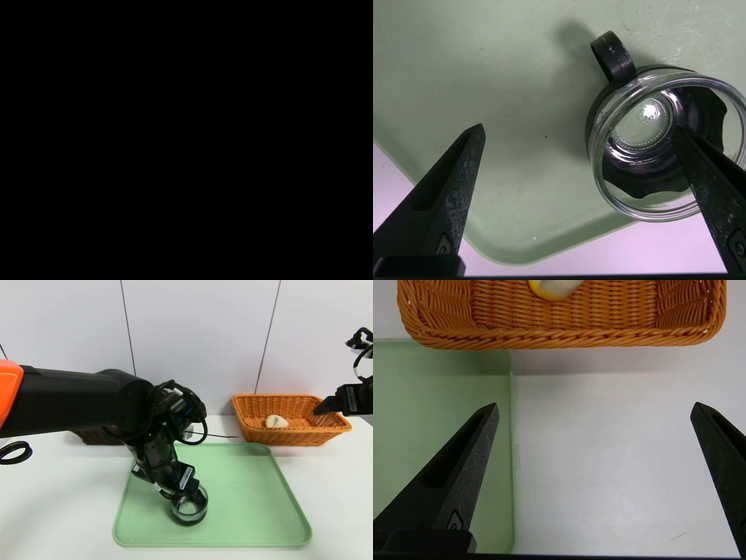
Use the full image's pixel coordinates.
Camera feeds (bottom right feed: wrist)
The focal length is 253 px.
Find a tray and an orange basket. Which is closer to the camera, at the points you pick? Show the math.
Tray: at (400, 416), depth ≈ 30.0 cm
Orange basket: at (554, 338), depth ≈ 22.1 cm
Comparison: 22.1 < 30.0
Closer: orange basket
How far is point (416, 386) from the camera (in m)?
0.302
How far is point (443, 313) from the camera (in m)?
0.252
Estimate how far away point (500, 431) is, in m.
0.306
